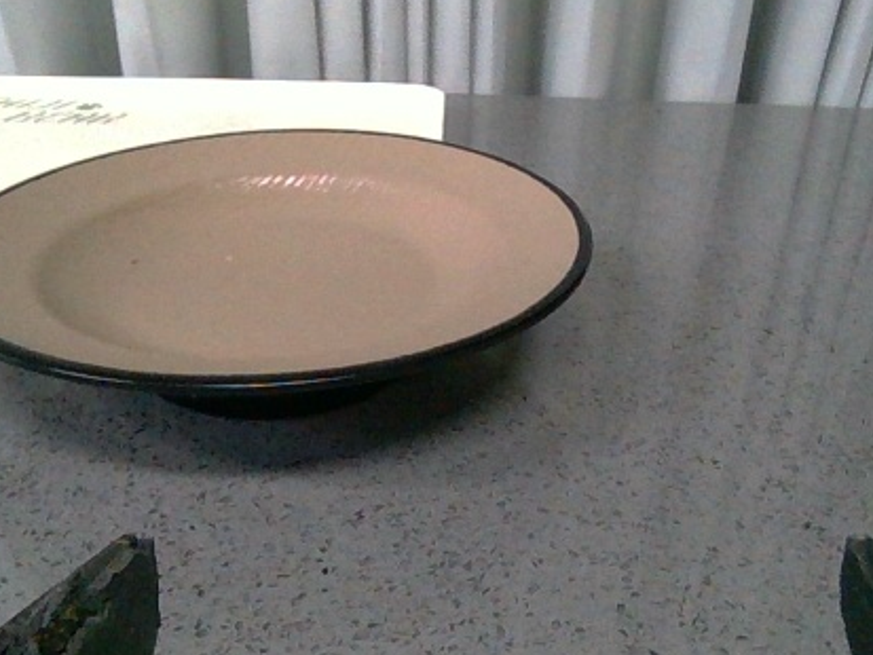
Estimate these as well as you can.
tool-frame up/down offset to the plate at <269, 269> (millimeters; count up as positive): -65
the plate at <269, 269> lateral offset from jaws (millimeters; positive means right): -67
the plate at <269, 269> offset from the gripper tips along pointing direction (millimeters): 241
